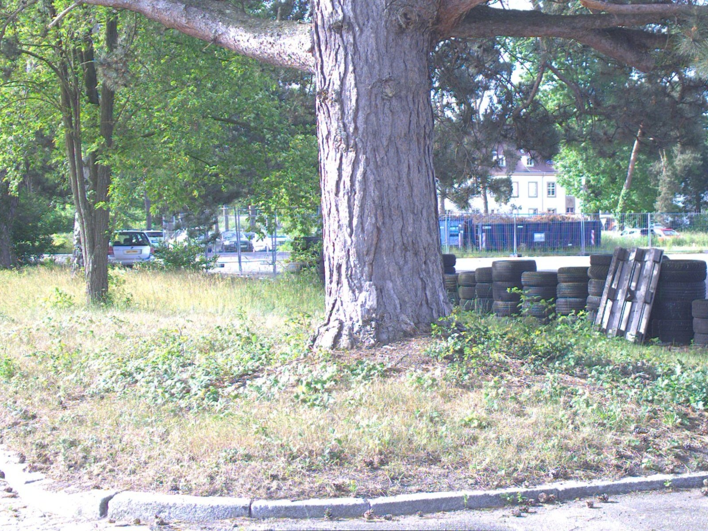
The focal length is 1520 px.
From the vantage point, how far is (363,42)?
1156cm

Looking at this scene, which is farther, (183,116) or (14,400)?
(183,116)

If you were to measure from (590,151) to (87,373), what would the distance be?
767cm

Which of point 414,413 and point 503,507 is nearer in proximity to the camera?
point 503,507

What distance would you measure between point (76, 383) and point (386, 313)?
9.46 feet

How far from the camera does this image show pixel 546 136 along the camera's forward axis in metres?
18.5

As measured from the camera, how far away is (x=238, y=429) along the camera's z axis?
9.11 metres

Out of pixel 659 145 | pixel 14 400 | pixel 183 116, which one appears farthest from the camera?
pixel 183 116

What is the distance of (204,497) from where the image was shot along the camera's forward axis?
791 centimetres

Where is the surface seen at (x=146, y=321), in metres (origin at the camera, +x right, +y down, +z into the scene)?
(-2.58, 0.69, 18.91)

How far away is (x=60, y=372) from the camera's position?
1377 cm

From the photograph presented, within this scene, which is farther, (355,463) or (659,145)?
(659,145)

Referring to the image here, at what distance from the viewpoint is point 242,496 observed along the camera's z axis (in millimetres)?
7883

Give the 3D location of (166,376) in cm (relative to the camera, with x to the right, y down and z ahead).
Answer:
(-155, 91, 1253)

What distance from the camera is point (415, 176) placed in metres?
11.6

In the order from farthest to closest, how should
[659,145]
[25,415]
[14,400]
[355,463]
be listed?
[659,145]
[14,400]
[25,415]
[355,463]

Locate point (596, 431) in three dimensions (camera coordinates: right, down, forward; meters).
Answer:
(1.45, 0.98, 9.03)

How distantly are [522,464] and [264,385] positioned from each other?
9.17 ft

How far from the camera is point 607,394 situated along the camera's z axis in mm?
10169

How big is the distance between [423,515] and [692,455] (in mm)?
1882

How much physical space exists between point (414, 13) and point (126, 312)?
34.0 feet

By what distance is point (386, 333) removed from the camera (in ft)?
37.5

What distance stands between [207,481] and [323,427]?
3.42 feet
